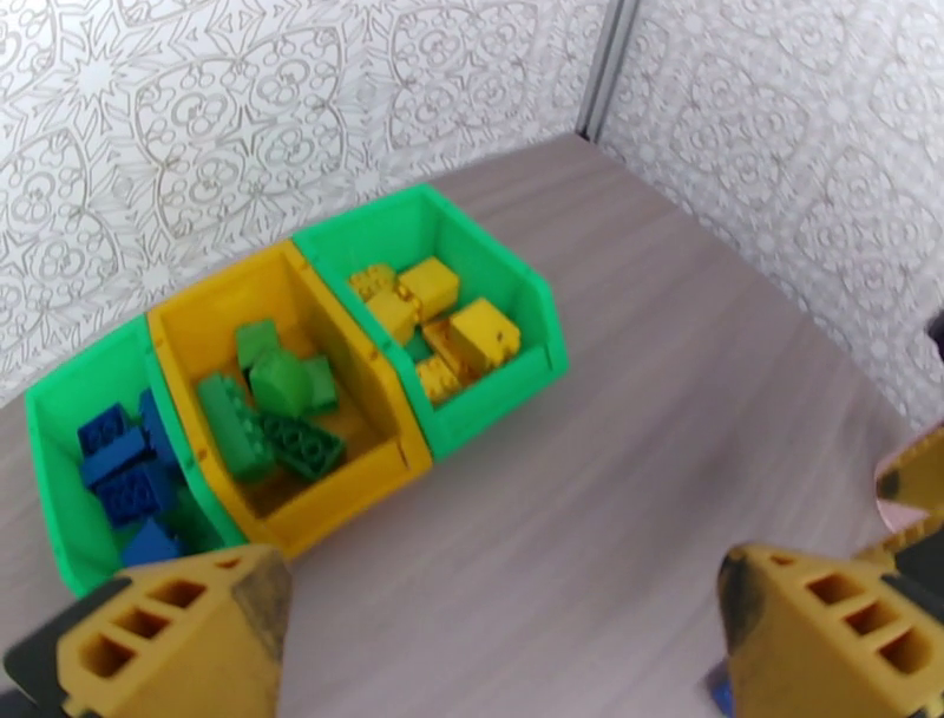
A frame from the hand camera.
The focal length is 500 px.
Input: Turn the photo upside down with a half-turn. Is the yellow brick at pixel (483,334) then to the left or right of the green lego at pixel (243,446)? Answer in JSON.
Output: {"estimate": "left"}
Input: If paper is unrolled rightward across the image from beyond both, which of the yellow brick at pixel (483,334) or the green lego at pixel (243,446) vanishes under it second? Answer in JSON.
Output: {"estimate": "the yellow brick"}
Input: For a product photo, which of the yellow bin at pixel (287,511) or the yellow brick at pixel (483,334) would fit in the smaller light tent? Answer in JSON.
Output: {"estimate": "the yellow brick"}
